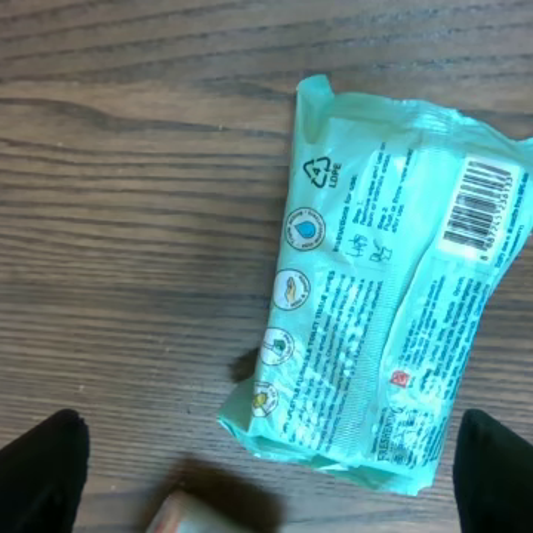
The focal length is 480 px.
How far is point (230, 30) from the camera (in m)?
0.15
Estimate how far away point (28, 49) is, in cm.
16.1
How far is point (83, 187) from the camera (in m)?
0.17
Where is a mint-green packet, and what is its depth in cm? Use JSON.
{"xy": [419, 191], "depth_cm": 13.9}
